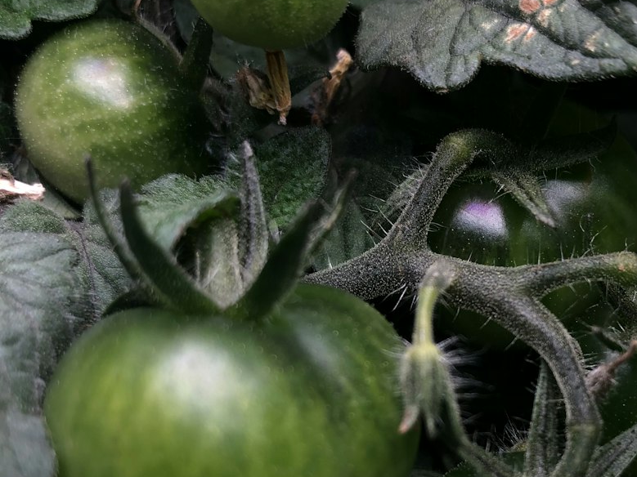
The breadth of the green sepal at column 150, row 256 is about 0.5 cm.
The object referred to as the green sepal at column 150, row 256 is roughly 2.1 cm long.
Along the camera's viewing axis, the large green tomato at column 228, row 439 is 14.8 cm out.
